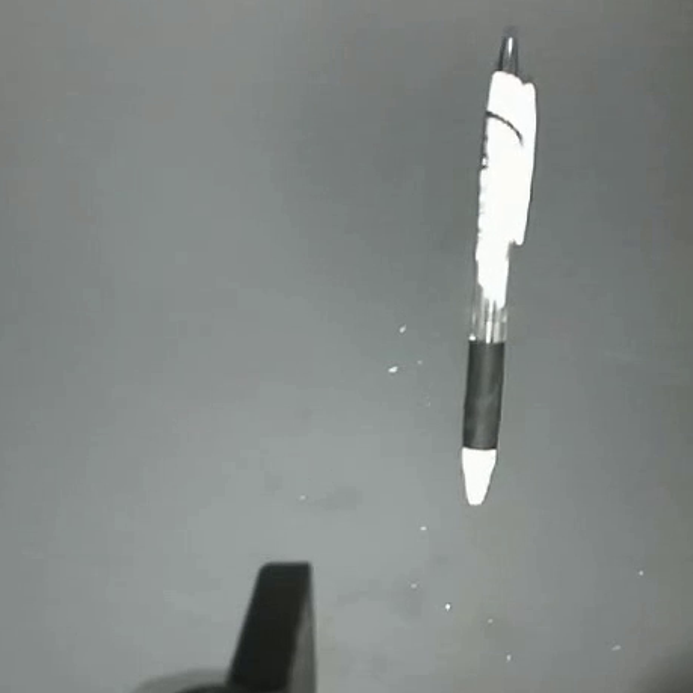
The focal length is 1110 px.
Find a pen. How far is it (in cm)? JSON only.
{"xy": [508, 97], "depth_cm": 31.8}
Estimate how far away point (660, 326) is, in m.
0.345
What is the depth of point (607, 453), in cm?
36.0
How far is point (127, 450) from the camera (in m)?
0.358
